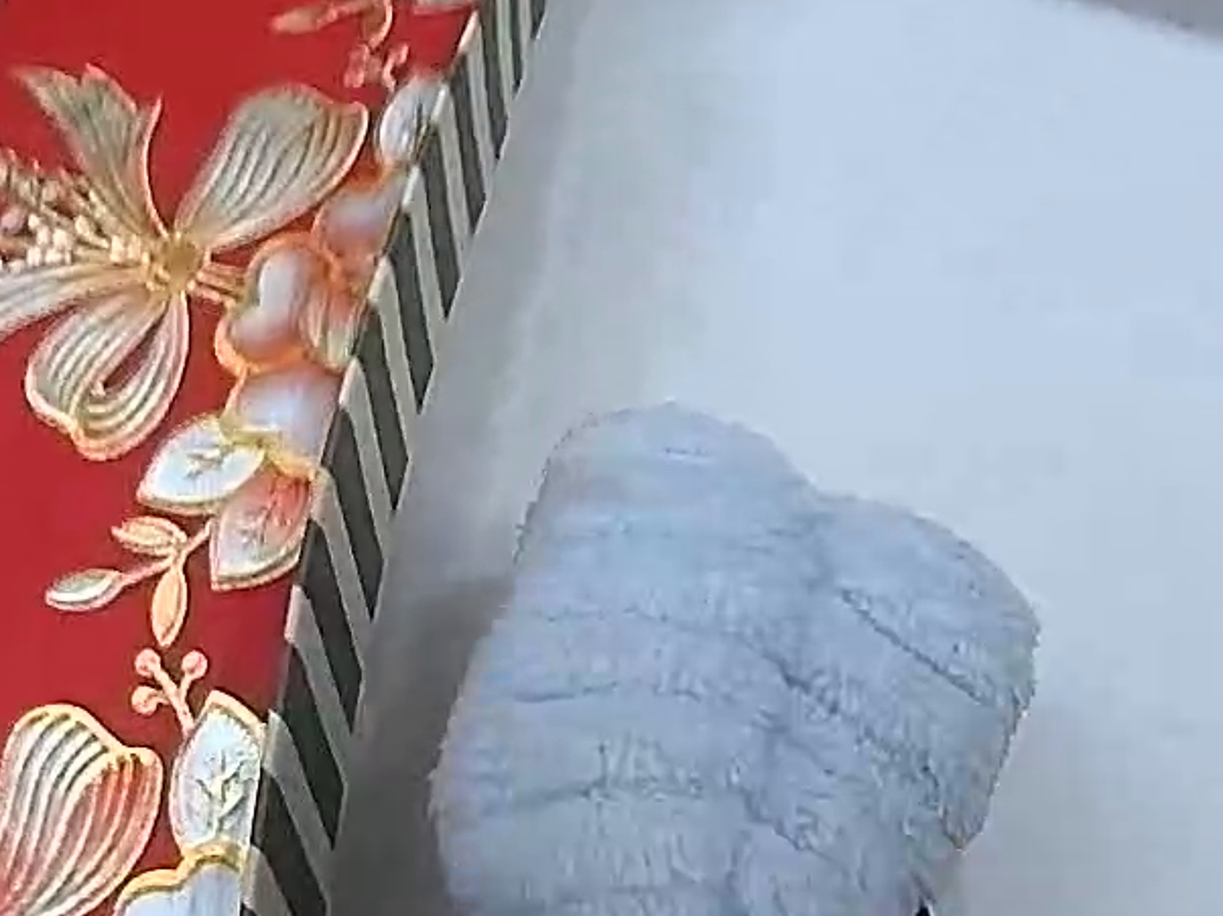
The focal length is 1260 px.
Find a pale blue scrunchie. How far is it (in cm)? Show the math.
Location: (734, 717)
Edges: (436, 781), (911, 914)
Span in the image = √((911 − 436)² + (914 − 781)²) = 493 px
Physical span ≈ 4.2 cm
Distance = focal length × physical span ÷ span in the image = 1260 × 4.2 ÷ 493 = 10.7 cm
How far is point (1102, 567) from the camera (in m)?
0.16
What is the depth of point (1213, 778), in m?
0.15
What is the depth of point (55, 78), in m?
0.18
